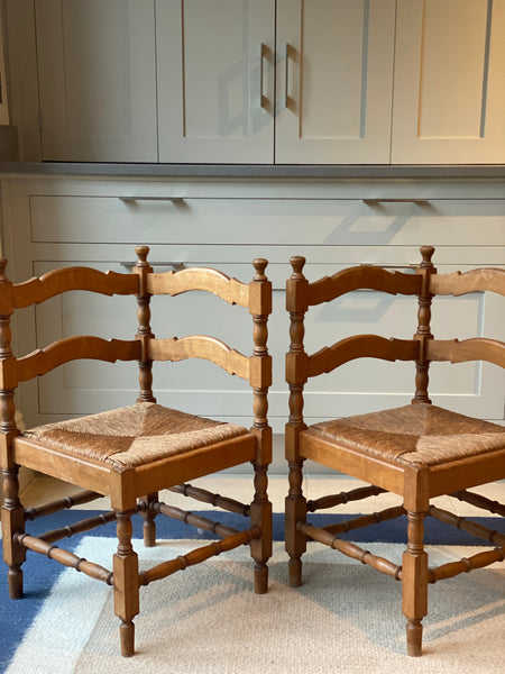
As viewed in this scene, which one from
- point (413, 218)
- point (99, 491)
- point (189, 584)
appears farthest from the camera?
point (413, 218)

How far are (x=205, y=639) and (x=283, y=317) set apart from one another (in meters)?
1.10

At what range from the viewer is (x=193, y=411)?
2.34 meters

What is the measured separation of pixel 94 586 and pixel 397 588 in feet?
2.21

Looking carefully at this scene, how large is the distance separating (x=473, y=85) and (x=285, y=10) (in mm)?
655

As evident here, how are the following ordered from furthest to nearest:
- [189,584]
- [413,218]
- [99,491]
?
1. [413,218]
2. [189,584]
3. [99,491]

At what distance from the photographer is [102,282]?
5.38ft

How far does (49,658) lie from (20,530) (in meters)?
0.30

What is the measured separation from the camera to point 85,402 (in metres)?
2.32

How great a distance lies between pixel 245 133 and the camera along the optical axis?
2.45 metres

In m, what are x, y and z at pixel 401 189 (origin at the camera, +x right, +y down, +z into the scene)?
(0.45, -0.44, 2.21)

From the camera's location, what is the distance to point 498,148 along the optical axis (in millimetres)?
2438

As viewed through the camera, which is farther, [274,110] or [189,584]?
[274,110]

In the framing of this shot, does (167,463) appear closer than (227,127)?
Yes

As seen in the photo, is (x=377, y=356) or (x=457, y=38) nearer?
(x=377, y=356)

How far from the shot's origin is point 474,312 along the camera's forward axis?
7.44 feet

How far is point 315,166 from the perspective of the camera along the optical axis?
89.1 inches

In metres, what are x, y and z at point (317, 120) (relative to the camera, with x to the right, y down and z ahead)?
(0.21, -0.72, 2.44)

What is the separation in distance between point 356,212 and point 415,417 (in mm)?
838

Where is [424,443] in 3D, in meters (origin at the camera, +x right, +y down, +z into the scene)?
(0.33, 0.20, 1.42)

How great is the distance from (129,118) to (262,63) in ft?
1.55

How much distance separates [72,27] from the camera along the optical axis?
2.38 metres

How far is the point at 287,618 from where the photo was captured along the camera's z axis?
1499 mm
